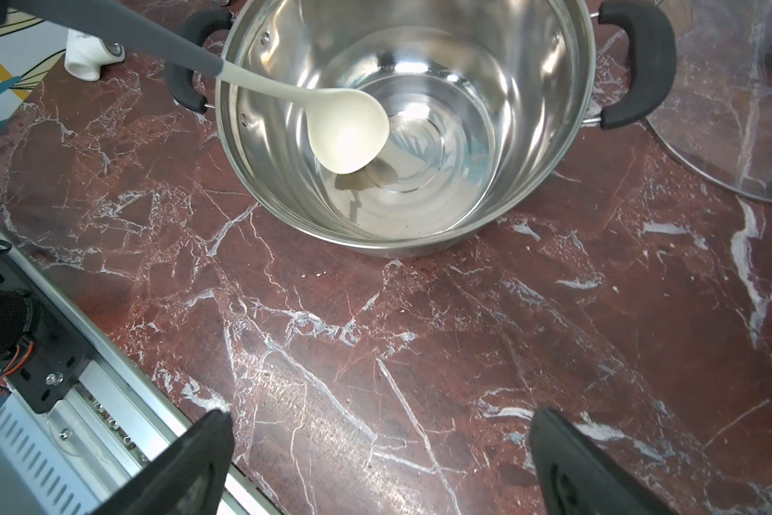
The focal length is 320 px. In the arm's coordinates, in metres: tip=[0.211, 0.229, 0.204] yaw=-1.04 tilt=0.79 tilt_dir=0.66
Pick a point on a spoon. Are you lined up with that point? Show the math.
Spoon: at (345, 115)
Going straight down, the gripper lands at: (408, 380)
Error right in the picture ≈ -0.049 m
Error up in the picture ≈ 0.211 m
Picture right, in the arm's axes = (cos(yaw), sin(yaw)) = (cos(-1.04), sin(-1.04)) = (0.506, -0.862)
Picture up, in the arm's axes = (-sin(yaw), cos(yaw)) = (0.862, 0.506)
Move = error right × picture right + error up × picture up = -0.049 × (0.506, -0.862) + 0.211 × (0.862, 0.506) = (0.157, 0.149) m
New position = tip + move = (0.211, 0.229) + (0.157, 0.149) = (0.368, 0.378) m
Distance to move = √(0.157² + 0.149²) = 0.216 m
Lined up (within 0.02 m)? 0.216 ≥ 0.02, so no
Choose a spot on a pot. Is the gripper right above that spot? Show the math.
Pot: at (468, 45)
Going straight down, the gripper lands at: (408, 380)
Error right in the picture ≈ 0.064 m
Error up in the picture ≈ 0.272 m
Picture right, in the arm's axes = (cos(yaw), sin(yaw)) = (cos(-1.04), sin(-1.04)) = (0.506, -0.862)
Picture up, in the arm's axes = (-sin(yaw), cos(yaw)) = (0.862, 0.506)
Move = error right × picture right + error up × picture up = 0.064 × (0.506, -0.862) + 0.272 × (0.862, 0.506) = (0.267, 0.082) m
New position = tip + move = (0.211, 0.229) + (0.267, 0.082) = (0.478, 0.311) m
Distance to move = √(0.267² + 0.082²) = 0.279 m
Lined up (within 0.02 m)? 0.279 ≥ 0.02, so no
